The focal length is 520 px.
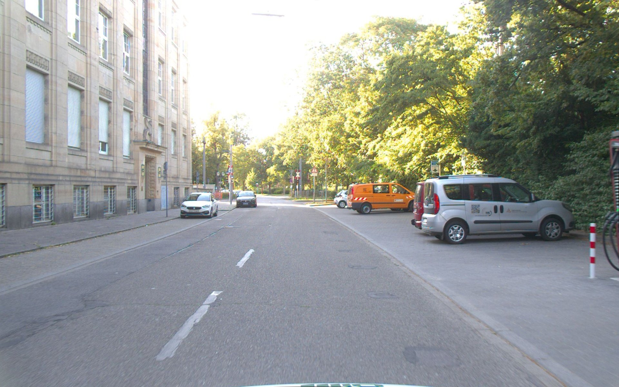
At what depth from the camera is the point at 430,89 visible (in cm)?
2469

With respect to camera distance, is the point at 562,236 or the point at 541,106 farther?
the point at 541,106

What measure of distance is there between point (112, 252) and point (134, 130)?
60.8 feet

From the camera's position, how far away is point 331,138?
50.6m

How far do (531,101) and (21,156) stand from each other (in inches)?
720

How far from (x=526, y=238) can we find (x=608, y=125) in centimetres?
489

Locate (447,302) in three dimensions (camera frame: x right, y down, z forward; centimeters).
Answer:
(188, 151, 737)

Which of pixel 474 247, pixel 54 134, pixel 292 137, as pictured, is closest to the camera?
pixel 474 247

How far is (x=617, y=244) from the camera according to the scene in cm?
836

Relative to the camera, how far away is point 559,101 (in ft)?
59.7

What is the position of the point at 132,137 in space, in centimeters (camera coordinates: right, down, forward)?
(-1071, -293, 3056)

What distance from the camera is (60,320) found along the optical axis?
251 inches

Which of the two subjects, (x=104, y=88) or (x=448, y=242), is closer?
(x=448, y=242)

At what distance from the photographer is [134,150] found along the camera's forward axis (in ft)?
101

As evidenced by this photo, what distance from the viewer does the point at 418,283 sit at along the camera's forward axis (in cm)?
880

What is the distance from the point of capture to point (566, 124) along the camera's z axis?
18.5m

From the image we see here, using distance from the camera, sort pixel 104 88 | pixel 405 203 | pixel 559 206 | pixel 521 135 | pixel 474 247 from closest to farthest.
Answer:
pixel 474 247 → pixel 559 206 → pixel 521 135 → pixel 104 88 → pixel 405 203

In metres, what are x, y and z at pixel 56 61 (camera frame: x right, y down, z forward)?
(-10.35, -4.95, 20.89)

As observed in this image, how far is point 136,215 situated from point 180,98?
1519cm

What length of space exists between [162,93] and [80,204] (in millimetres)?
15152

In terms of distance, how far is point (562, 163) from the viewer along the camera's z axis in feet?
61.7

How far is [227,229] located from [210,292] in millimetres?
13335

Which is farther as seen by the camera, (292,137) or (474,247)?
(292,137)
